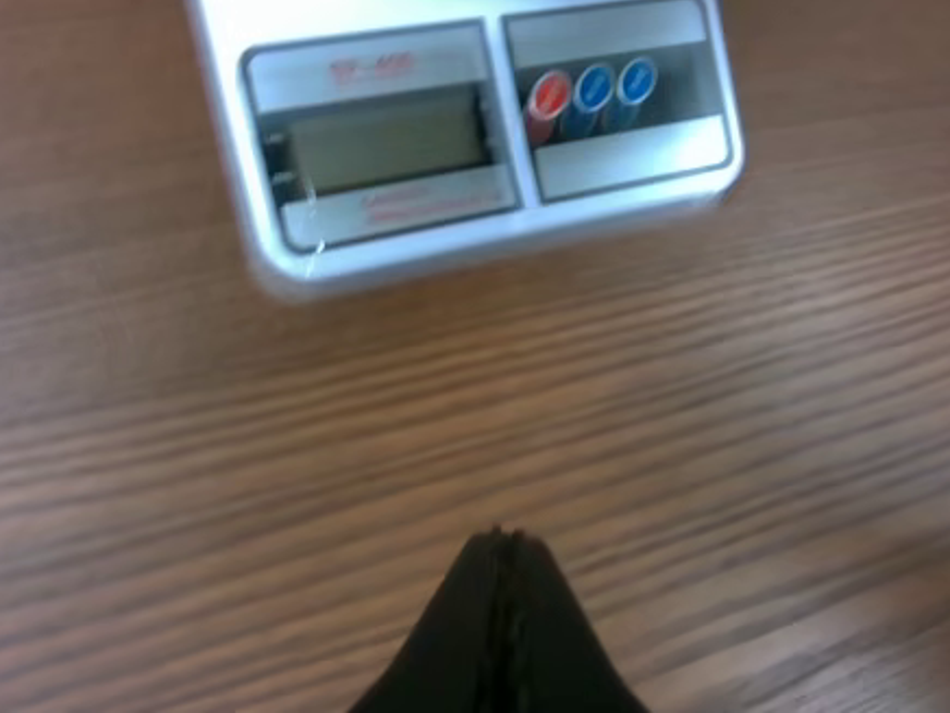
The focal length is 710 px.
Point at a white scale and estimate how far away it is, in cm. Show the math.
Pixel: (478, 101)
Endpoints: (218, 119), (717, 7)
Size in pixels = sqrt((717 - 218)^2 + (119 - 7)^2) = 511 px
Physical size: about 15.3 cm
Distance from the camera = focal length * physical size / size in pixels = 710 * 15.3 / 511 = 21.3 cm
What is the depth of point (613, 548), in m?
0.219
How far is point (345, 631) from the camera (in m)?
0.197
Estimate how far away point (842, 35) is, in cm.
25.8
